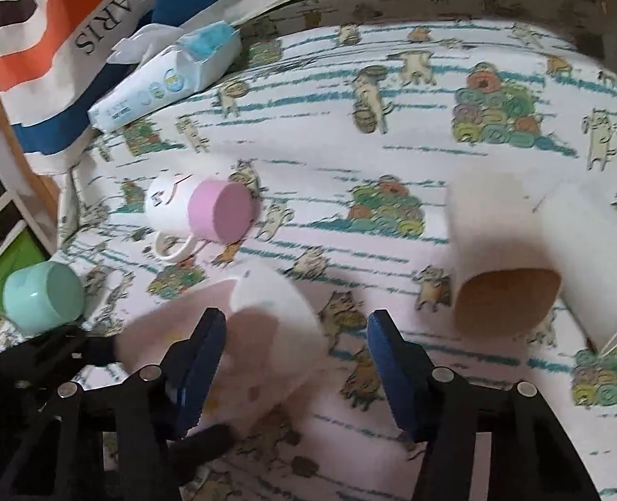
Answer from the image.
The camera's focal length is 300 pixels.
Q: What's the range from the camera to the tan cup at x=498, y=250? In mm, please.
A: 142 mm
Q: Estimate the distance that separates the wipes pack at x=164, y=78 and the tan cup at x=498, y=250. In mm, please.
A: 322 mm
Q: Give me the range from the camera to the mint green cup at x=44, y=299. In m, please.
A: 0.237 m
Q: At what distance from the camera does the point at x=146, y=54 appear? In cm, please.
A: 26.7 cm
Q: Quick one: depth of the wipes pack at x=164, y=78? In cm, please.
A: 24.5 cm
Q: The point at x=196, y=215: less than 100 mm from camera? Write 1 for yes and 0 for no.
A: 0
